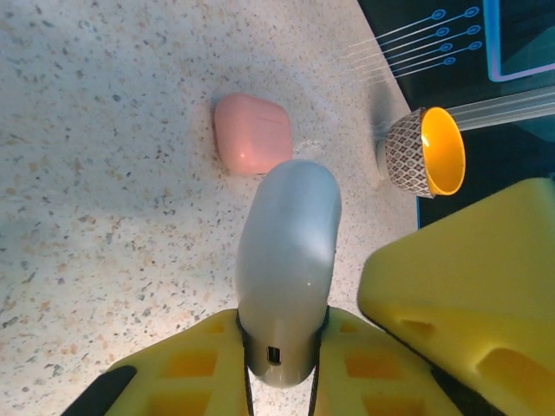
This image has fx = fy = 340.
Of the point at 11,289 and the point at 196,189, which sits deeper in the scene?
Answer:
the point at 196,189
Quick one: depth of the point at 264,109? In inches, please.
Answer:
7.6 inches
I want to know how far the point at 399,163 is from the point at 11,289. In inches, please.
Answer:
15.5 inches
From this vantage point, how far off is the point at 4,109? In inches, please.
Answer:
4.1 inches
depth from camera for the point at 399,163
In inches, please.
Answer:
16.2 inches
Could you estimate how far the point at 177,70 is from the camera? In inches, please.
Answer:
6.6 inches
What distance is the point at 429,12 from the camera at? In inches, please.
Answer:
18.2 inches
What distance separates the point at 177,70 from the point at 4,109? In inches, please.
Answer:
3.2 inches
